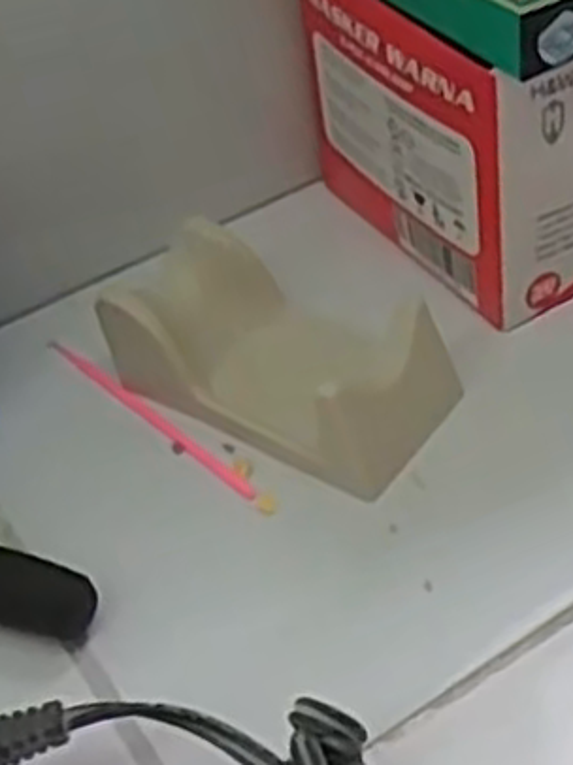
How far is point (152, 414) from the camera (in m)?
0.354
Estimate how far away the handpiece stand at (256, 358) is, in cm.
34.9
